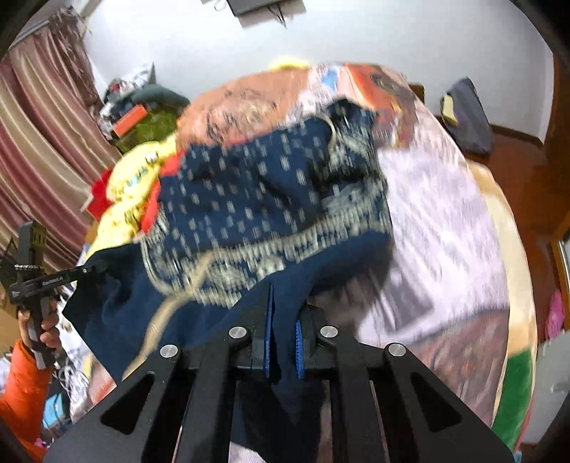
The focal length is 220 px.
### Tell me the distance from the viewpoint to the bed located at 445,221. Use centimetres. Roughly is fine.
roughly 19 cm

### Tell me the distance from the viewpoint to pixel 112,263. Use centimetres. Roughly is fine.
roughly 26 cm

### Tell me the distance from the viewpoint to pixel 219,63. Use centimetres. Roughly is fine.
roughly 112 cm

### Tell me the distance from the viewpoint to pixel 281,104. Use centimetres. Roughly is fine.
roughly 52 cm

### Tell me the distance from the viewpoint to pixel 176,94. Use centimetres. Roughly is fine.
roughly 129 cm

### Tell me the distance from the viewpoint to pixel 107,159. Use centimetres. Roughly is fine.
roughly 130 cm

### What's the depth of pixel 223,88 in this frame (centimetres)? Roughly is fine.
roughly 63 cm

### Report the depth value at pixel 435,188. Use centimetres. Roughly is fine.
roughly 22 cm

